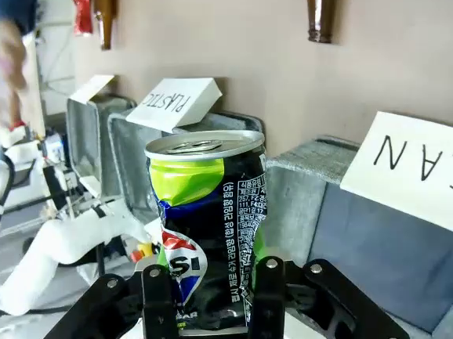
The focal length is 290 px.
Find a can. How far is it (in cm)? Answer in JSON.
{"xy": [206, 173], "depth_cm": 10.1}
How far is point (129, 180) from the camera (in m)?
0.581
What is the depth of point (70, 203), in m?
1.725
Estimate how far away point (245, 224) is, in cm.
10.9
